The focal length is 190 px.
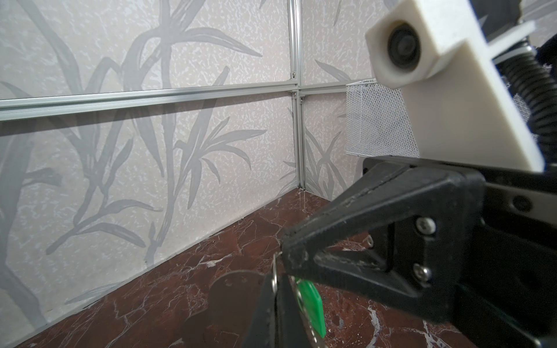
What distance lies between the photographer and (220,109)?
58.9 cm

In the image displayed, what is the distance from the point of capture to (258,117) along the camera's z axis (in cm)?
68.6

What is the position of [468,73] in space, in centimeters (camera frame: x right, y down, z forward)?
(7.8, -3.8, 8.0)

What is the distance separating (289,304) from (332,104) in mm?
695

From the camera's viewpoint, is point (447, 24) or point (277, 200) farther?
point (277, 200)

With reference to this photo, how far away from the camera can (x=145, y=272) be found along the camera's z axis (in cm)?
49.3

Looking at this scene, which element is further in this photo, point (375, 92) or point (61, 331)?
point (375, 92)

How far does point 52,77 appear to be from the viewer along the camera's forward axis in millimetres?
360

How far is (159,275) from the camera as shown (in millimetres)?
480

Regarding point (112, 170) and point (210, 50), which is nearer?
point (112, 170)

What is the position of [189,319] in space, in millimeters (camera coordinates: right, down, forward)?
(-172, 266, 380)

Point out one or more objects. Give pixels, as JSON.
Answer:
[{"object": "green key", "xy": [310, 301]}]

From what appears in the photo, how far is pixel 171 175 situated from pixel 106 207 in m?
0.151

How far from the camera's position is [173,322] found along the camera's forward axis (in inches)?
14.84

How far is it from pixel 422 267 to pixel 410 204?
29 mm

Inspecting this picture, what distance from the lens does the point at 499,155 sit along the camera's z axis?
0.285 ft

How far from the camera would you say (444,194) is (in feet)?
0.262

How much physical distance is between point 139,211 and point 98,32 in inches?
14.53
